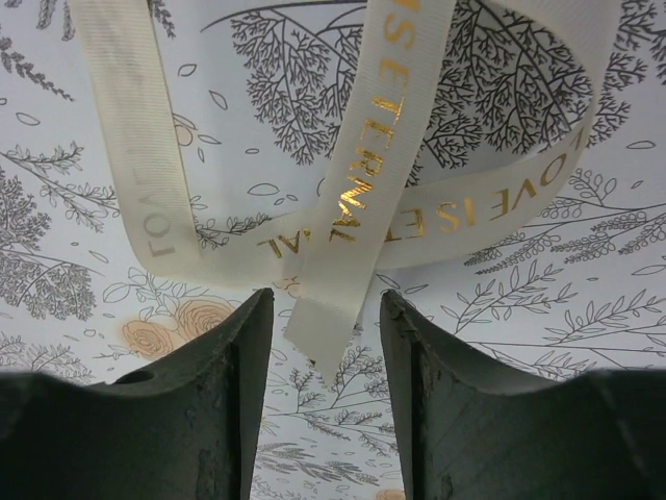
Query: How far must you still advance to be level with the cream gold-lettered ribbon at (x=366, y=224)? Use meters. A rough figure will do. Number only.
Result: 0.01
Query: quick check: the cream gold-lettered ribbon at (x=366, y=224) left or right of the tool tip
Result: right
